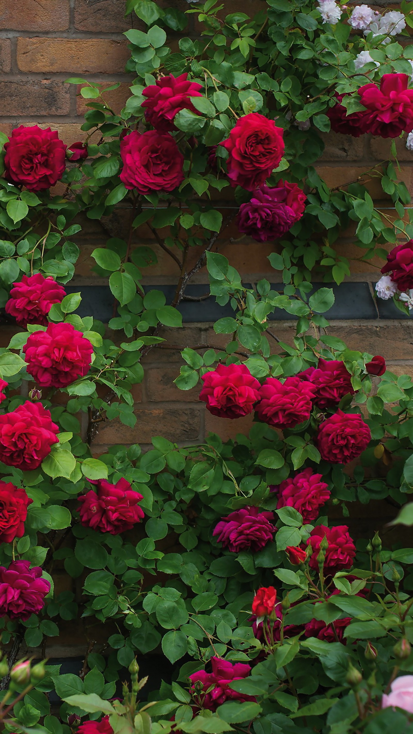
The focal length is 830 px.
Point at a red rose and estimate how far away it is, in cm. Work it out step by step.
Pixel: (253, 150)
Endpoints: (243, 188), (262, 114)
Size in the image = sqrt((262 - 243)^2 + (188 - 114)^2) = 76 px
Real size: about 11.8 cm
Distance = focal length * real size / size in the image = 830 * 11.8 / 76 = 128.9 cm
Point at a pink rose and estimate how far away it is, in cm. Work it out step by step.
Pixel: (229, 391)
Endpoints: (201, 390), (258, 392)
Size in the image = sqrt((258 - 201)^2 + (392 - 390)^2) = 57 px
Real size: about 9.0 cm
Distance = focal length * real size / size in the image = 830 * 9.0 / 57 = 131.1 cm
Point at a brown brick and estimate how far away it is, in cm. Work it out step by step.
Pixel: (71, 54)
Endpoints: (17, 54), (127, 56)
Size in the image = sqrt((127 - 17)^2 + (56 - 54)^2) = 110 px
Real size: about 20.2 cm
Distance = focal length * real size / size in the image = 830 * 20.2 / 110 = 152.4 cm
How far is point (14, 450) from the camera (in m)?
1.16
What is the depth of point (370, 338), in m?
1.63
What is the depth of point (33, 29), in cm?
151.6
